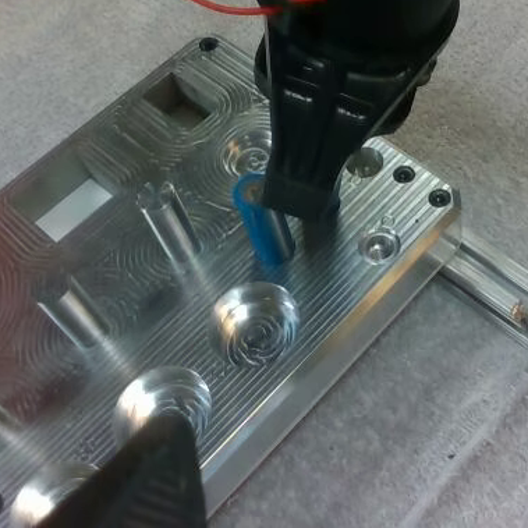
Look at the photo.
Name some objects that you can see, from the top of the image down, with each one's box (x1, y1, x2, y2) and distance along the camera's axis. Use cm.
1. blue cylinder: [233, 173, 295, 266]; 37.0 cm
2. metal peg: [137, 181, 202, 265]; 35.8 cm
3. metal peg: [38, 277, 110, 348]; 34.5 cm

